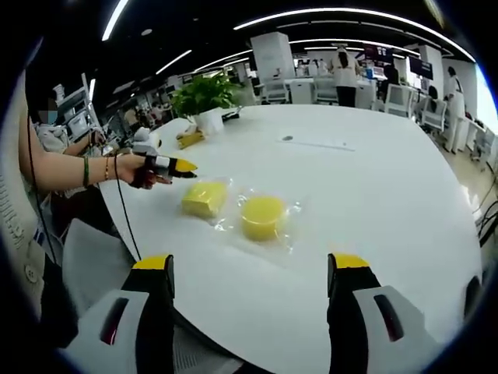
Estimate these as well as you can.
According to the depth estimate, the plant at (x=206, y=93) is 688 mm from the camera.
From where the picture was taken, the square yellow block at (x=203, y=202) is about 337 mm away.
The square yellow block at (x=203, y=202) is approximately 100 mm in width.
